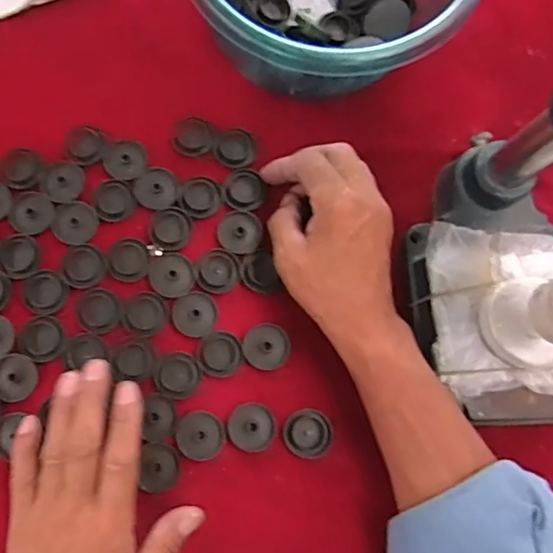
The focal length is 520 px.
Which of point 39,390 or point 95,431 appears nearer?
point 95,431

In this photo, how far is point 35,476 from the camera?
298 millimetres

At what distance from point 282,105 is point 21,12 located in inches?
8.87

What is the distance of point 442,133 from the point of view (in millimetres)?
455

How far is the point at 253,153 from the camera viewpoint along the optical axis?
0.415 m

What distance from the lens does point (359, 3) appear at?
0.443 metres

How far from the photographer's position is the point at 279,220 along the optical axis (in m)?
0.376

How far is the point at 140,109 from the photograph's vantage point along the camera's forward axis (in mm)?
404

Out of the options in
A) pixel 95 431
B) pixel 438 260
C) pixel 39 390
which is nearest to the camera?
pixel 95 431

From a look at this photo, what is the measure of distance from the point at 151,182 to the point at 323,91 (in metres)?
0.146

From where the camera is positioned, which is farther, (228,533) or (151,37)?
(151,37)

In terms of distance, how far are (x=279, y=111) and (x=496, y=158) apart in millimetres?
158

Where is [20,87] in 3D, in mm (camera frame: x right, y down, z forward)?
(-208, -151, 400)

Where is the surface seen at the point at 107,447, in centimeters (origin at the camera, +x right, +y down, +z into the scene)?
(-10.5, 10.5, 30.0)

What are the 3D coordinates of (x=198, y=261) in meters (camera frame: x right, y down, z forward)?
(-0.061, -0.010, 0.384)

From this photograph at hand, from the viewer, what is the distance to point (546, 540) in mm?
313

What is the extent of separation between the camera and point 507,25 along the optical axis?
1.599 ft

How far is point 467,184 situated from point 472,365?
0.420 feet

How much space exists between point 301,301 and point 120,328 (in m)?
0.130

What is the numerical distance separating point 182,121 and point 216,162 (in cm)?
4.2

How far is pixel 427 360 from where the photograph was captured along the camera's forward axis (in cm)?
37.1

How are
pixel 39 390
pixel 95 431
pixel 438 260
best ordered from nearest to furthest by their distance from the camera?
pixel 95 431 → pixel 39 390 → pixel 438 260
